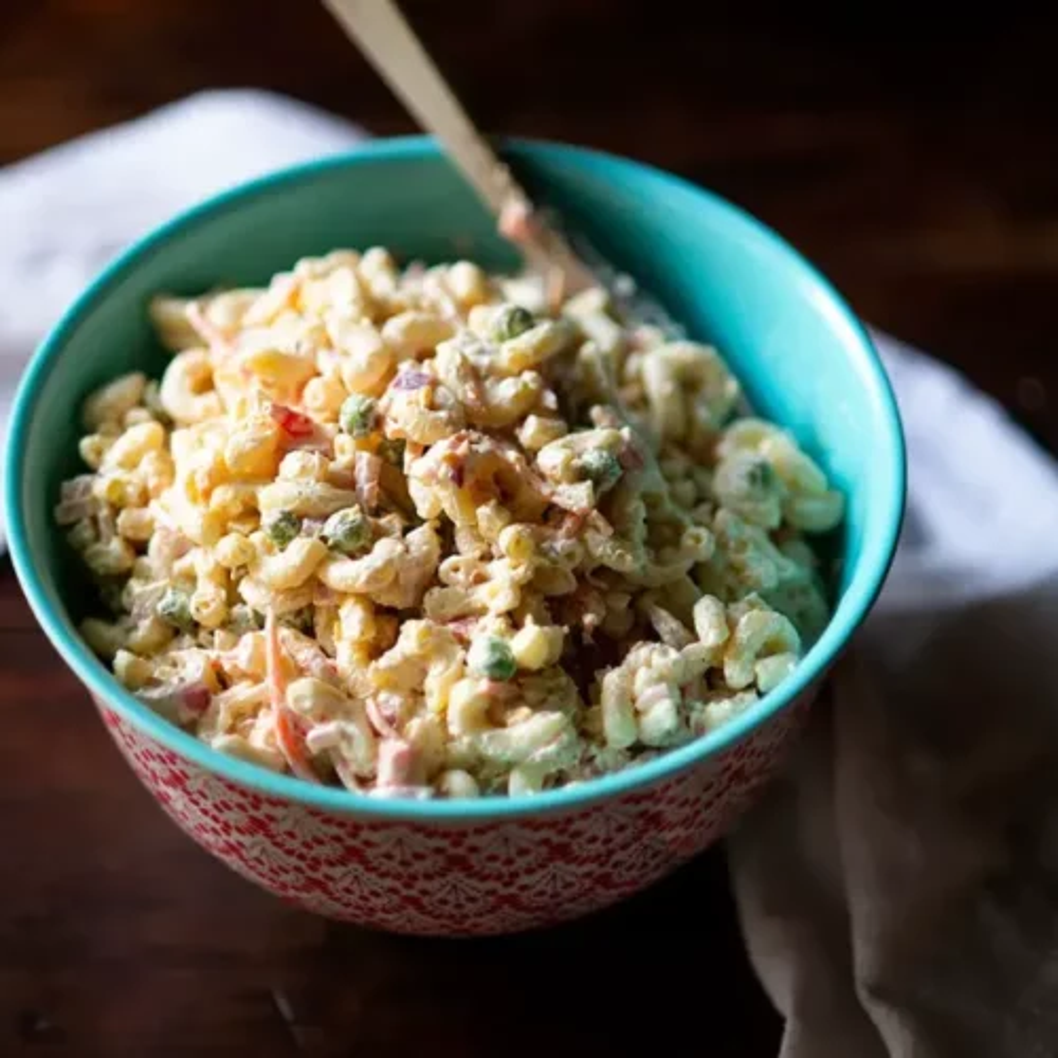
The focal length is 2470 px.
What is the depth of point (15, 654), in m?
0.638
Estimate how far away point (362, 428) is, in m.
0.546
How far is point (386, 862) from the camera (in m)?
0.511
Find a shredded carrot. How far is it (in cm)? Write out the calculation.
Position in the image: (280, 705)
Endpoints: (269, 608), (307, 781)
Size in pixels = sqrt((307 - 269)^2 + (781 - 608)^2) = 177 px
True size: about 3.7 cm
Depth = focal length * true size / size in pixels = 2470 * 3.7 / 177 = 51.6 cm
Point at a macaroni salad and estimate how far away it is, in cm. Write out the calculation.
Position in the image: (443, 534)
Endpoints: (62, 496), (817, 566)
Size in pixels = sqrt((817 - 62)^2 + (566 - 496)^2) = 758 px
True size: about 16.7 cm
Depth = focal length * true size / size in pixels = 2470 * 16.7 / 758 = 54.4 cm
